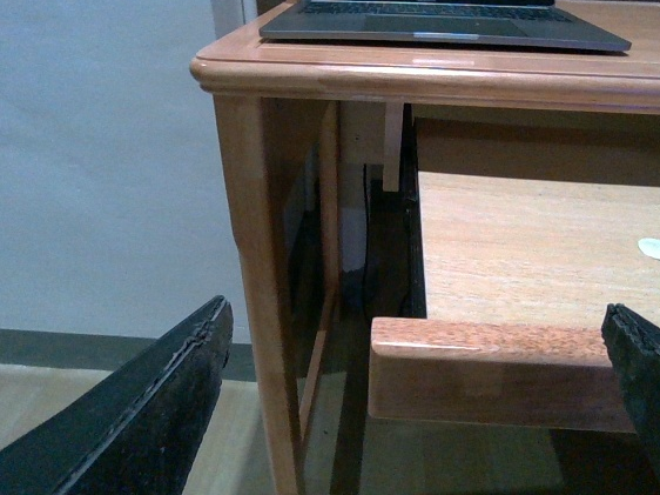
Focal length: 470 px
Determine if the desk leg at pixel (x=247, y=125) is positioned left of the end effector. yep
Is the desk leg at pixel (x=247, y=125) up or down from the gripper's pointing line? down
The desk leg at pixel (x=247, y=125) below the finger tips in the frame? nope
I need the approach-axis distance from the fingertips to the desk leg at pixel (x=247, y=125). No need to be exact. 265 mm
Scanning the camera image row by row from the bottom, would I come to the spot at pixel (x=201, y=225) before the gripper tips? nope
